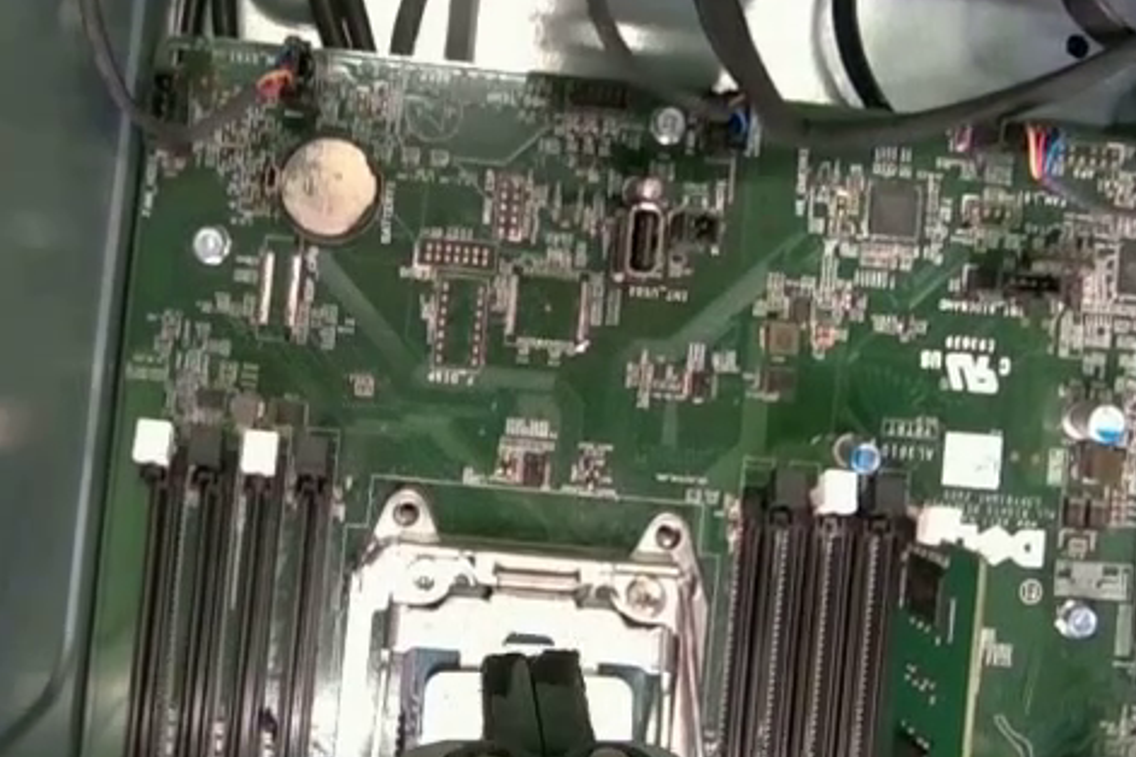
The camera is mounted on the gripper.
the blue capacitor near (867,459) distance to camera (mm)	201
